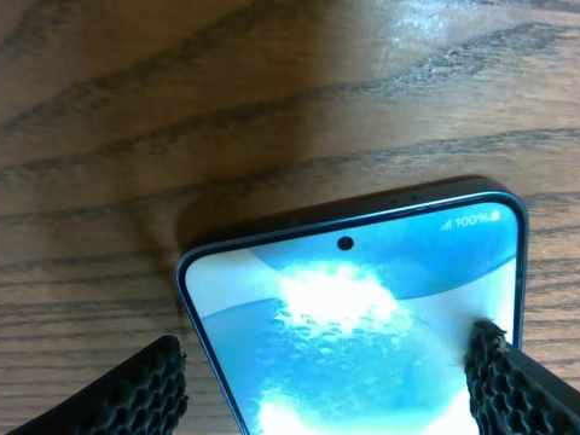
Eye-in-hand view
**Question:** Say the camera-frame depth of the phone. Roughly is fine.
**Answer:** 91 millimetres.

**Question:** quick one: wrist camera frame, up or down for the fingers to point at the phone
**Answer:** Up.

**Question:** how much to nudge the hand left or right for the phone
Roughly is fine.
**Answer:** 6 millimetres to the right.

